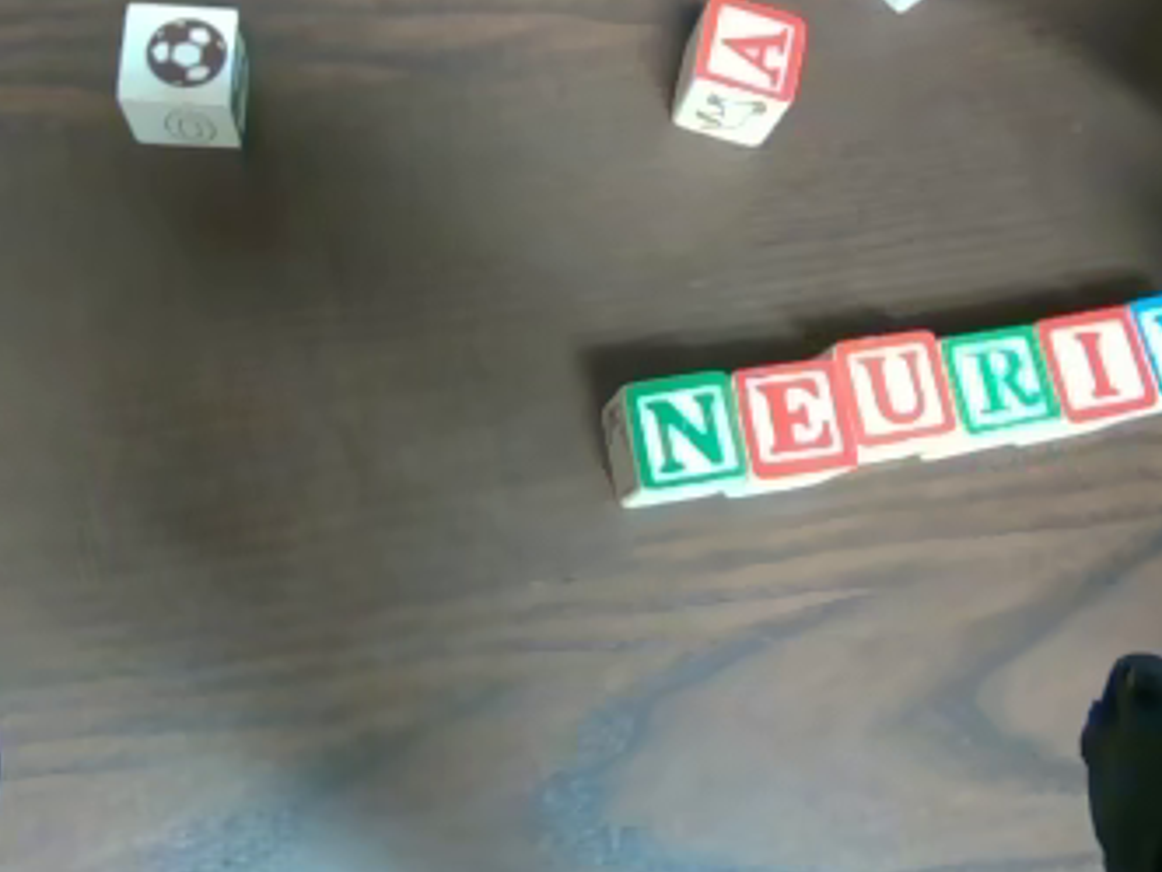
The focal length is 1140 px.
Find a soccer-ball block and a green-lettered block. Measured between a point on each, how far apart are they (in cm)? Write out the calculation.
Soccer-ball block: pixel (183, 68), depth: about 30.8 cm
Green-lettered block: pixel (673, 421), depth: about 29.7 cm
Offset across the image: about 16.2 cm
Depth offset = 30.8 - 29.7 = 1.1 cm
Distance = sqrt(offset across the image^2 + depth offset^2) = sqrt(16.2^2 + 1.1^2) = 16.2 cm
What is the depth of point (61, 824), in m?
0.279
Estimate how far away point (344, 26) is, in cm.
35.2
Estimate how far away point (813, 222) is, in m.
0.352
